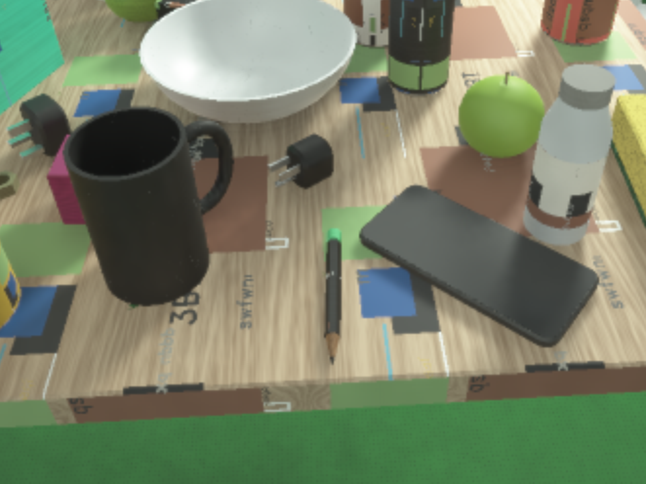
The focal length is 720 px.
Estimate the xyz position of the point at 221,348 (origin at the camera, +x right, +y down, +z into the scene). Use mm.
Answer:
(-59, 62, 436)

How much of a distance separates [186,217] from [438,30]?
265 millimetres

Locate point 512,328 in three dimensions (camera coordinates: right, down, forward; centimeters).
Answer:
(11.2, 5.1, 43.3)

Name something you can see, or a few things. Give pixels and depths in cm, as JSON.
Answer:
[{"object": "can", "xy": [422, 8], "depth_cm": 54.5}, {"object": "mug", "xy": [147, 205], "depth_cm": 40.3}]

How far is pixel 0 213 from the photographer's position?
52.5 cm

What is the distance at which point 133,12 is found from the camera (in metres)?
0.684

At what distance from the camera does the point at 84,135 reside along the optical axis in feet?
1.392

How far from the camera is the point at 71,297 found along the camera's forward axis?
46.8 centimetres

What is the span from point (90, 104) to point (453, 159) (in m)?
0.313

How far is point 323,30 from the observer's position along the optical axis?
2.068 feet

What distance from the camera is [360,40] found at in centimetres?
66.3

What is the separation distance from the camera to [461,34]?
0.680 meters

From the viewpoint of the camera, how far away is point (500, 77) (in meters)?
0.524
